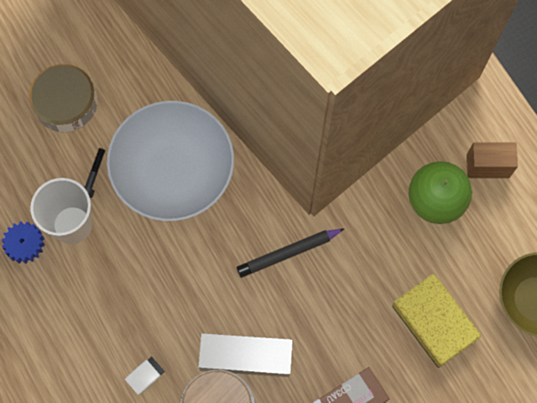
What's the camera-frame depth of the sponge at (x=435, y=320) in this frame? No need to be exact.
Approximately 1.3 metres.
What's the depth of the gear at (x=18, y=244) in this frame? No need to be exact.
Approximately 1.3 metres.
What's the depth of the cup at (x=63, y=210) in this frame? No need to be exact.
Approximately 1.4 metres.
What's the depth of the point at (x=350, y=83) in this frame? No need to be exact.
Approximately 1.0 metres.
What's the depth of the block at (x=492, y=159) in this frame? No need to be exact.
Approximately 1.3 metres.
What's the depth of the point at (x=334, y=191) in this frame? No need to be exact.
Approximately 1.3 metres.
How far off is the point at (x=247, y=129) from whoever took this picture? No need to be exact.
About 1.3 metres from the camera.
